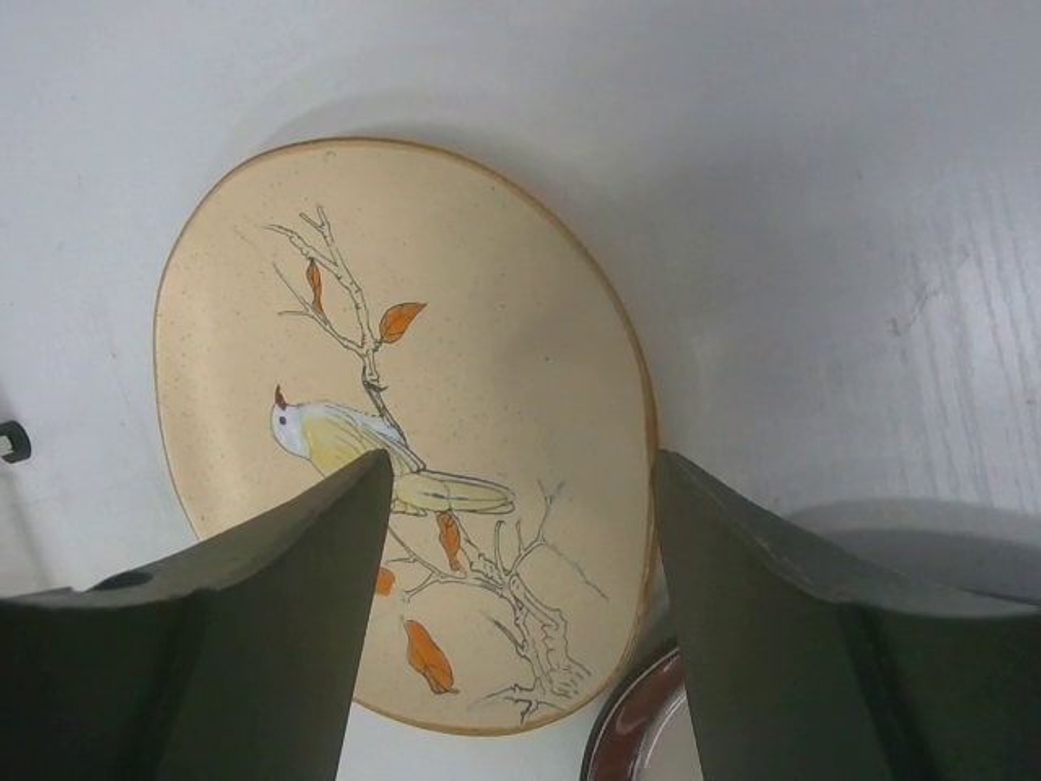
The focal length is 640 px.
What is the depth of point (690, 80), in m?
0.164
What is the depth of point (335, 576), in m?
0.109
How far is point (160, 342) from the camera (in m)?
0.248
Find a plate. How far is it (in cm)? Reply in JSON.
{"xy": [366, 293], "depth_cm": 21.7}
